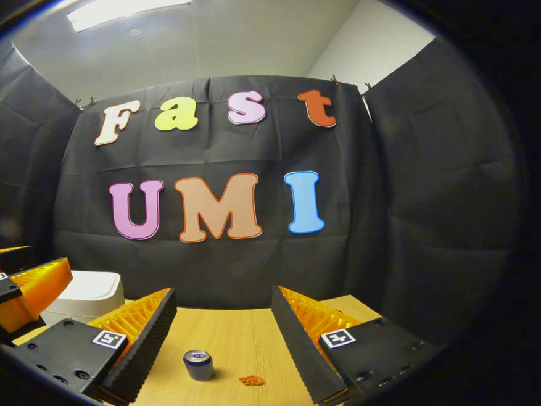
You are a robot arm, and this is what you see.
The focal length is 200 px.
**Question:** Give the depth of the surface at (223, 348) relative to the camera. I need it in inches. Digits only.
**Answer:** 15.7

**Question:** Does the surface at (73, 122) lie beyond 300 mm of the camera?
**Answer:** yes

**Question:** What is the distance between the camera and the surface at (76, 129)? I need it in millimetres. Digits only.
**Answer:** 780

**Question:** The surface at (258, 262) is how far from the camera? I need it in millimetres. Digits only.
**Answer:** 756

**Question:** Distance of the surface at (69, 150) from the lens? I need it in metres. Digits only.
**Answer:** 0.739

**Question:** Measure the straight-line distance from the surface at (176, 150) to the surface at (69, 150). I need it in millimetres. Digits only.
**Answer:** 801

